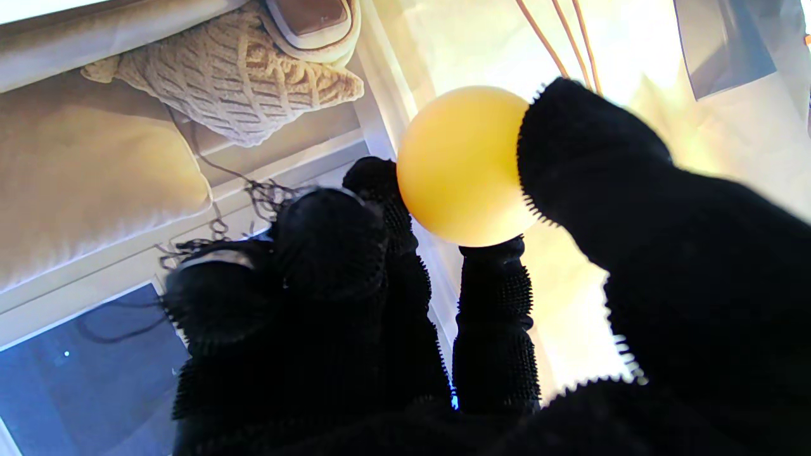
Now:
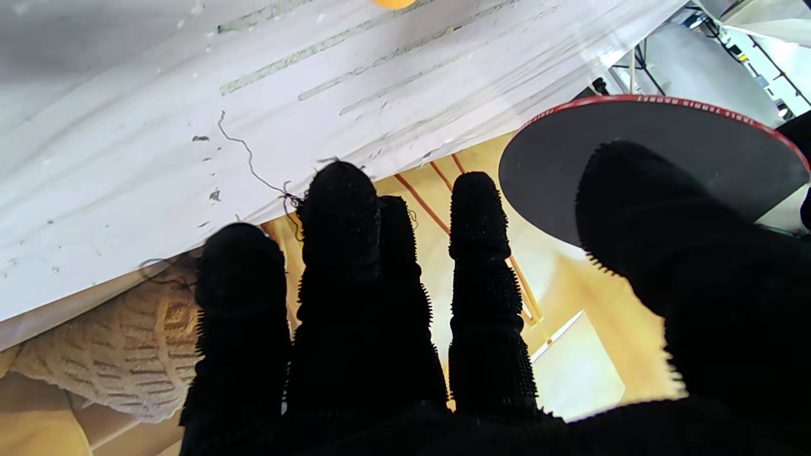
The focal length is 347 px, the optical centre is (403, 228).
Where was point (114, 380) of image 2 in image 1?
[207, 104]
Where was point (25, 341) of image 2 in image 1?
[123, 53]
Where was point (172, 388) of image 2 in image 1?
[258, 121]
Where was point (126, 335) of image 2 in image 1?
[212, 64]
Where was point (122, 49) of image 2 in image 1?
out of view
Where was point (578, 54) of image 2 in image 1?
out of view
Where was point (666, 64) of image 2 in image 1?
out of view
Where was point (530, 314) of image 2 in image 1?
hidden
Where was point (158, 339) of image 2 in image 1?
[241, 75]
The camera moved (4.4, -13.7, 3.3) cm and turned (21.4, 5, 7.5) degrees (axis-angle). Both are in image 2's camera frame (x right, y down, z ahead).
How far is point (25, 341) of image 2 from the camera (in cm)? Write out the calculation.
In image 1: (123, 53)
Lens distortion: too large to triangulate
Depth ≈ 39.1 cm
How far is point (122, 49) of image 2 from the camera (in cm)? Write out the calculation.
In image 1: out of view, so can't triangulate
Depth ≈ 16.2 cm
